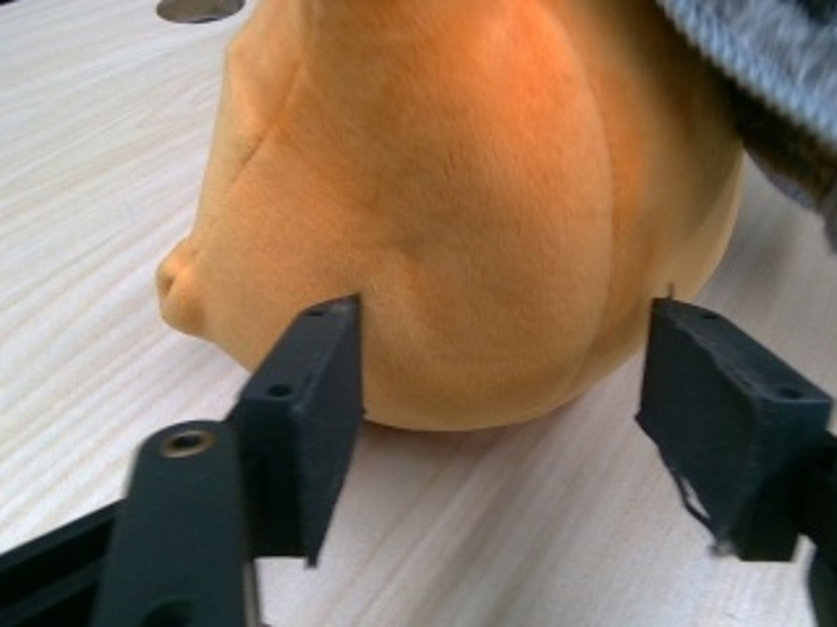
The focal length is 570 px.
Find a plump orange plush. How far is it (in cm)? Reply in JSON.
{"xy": [477, 155], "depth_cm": 9.3}
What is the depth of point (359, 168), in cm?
10.4
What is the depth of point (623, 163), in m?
0.093
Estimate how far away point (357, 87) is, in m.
0.084
